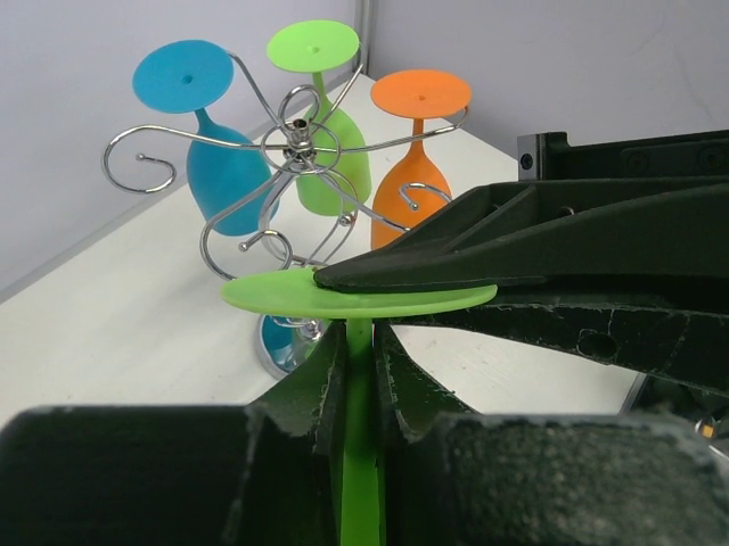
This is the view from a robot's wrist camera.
> What's the depth of the spot at pixel 424,85 in this frame? Measure in centimeters.
Estimated at 34.4 centimeters.
> Estimate depth: the spot at pixel 553,80. Measure in centimeters.
Looks like 71.1 centimeters.
> Is it the case that the spot at pixel 352,188 lies farther from the camera than the spot at pixel 33,342? (yes/no)
No.
> is the spot at pixel 529,305 behind the spot at pixel 625,394 depth-wise
(yes/no)
No.
> camera to the spot at pixel 554,178 distance pls
Measure in centimeters.
It's roughly 16.6 centimeters from the lens.
